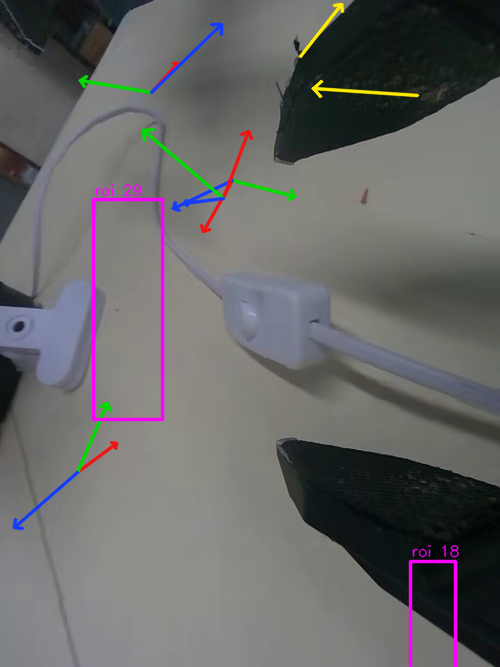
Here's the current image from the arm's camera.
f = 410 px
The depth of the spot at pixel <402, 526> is 6.0 cm.
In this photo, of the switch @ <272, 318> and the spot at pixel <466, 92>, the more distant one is the switch @ <272, 318>.
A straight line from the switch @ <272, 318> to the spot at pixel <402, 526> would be 8.1 cm long.
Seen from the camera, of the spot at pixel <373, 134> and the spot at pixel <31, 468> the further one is the spot at pixel <31, 468>.
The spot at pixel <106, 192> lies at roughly 34.1 cm from the camera.
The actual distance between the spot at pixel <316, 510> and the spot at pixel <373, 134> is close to 7.9 cm.
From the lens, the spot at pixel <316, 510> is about 7.4 cm away.
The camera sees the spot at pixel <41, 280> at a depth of 37.3 cm.
